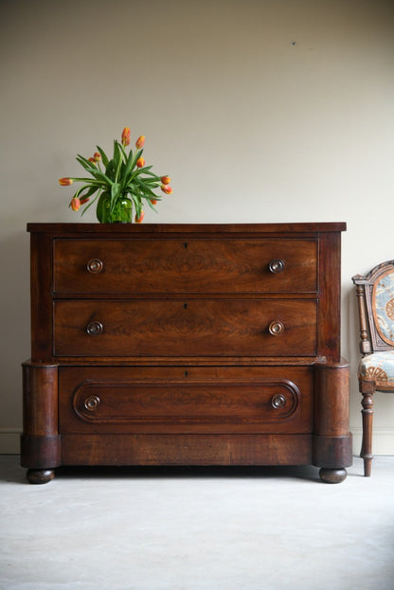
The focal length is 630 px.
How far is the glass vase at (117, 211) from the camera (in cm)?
271.3
